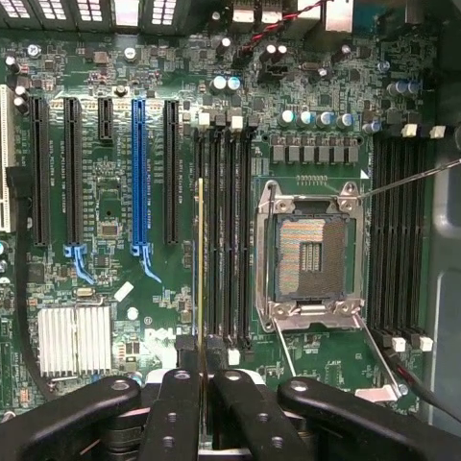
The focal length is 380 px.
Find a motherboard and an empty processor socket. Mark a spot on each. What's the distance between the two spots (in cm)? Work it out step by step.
Motherboard: at (109, 250), depth ≈ 24.3 cm
Empty processor socket: at (310, 255), depth ≈ 25.7 cm
Gap across the image ≈ 13.5 cm
Depth gap = 25.7 - 24.3 = 1.4 cm
Distance = √(gap across the image² + depth gap²) = √(13.5² + 1.4²) = 13.6 cm
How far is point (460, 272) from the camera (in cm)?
24.7
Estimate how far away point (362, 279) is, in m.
0.263
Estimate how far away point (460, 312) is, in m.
0.247
